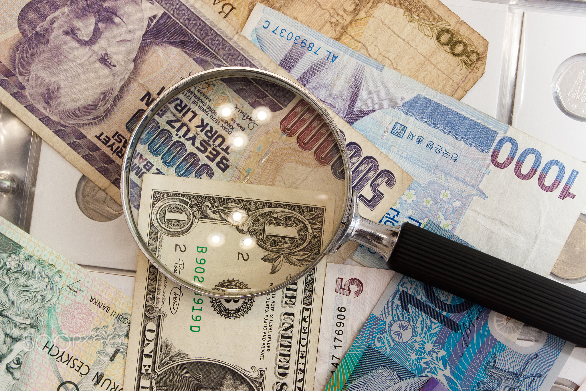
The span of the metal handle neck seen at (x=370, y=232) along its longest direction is 18 mm.
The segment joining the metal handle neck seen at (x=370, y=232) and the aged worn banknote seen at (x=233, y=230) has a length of 46 mm.
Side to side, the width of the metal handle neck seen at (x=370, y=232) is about 9 mm.
